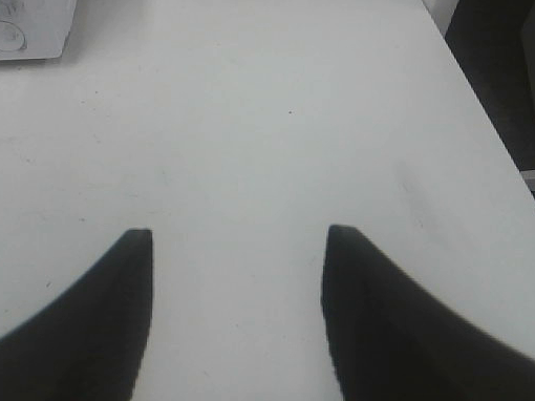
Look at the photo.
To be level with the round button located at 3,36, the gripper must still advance 39 cm.
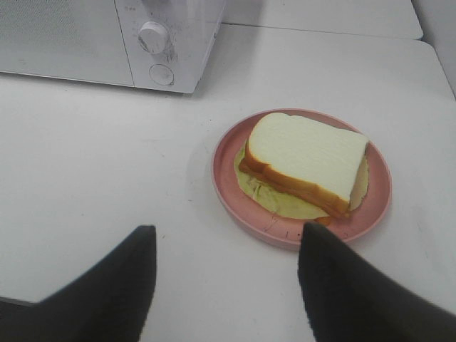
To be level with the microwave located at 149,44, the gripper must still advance 38 cm.
